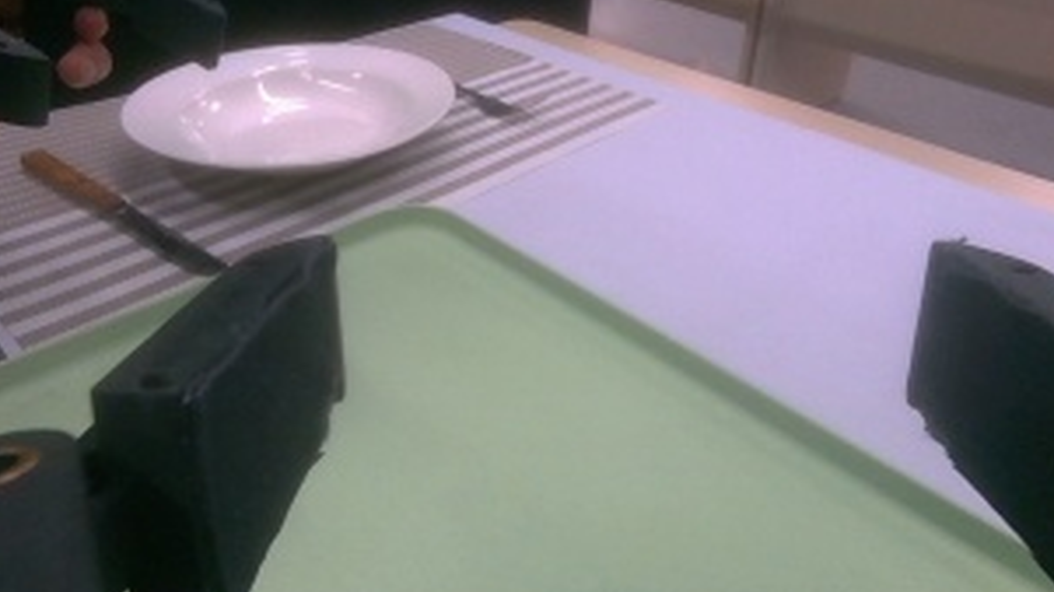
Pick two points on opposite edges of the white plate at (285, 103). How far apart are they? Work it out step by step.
Real span ≈ 21.1 cm
Edge pixels: (120, 119), (455, 97)
Span in pixels = √((455 − 120)² + (119 − 97)²) = 336 px
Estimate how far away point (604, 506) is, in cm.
28.7
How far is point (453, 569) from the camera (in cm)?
26.1
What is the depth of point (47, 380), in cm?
31.9
